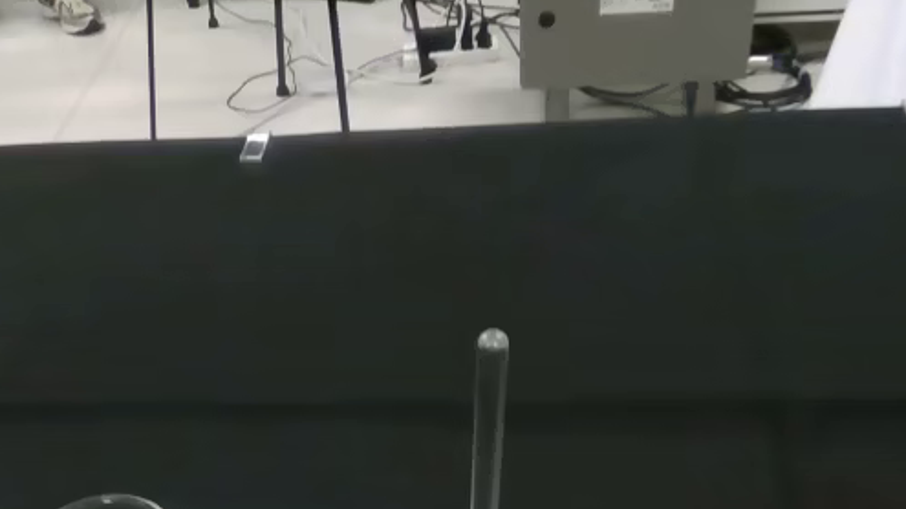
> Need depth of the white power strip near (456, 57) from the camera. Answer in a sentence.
I'd estimate 2.749 metres.
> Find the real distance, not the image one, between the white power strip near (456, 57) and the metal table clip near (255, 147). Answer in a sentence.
My estimate is 1.979 metres.
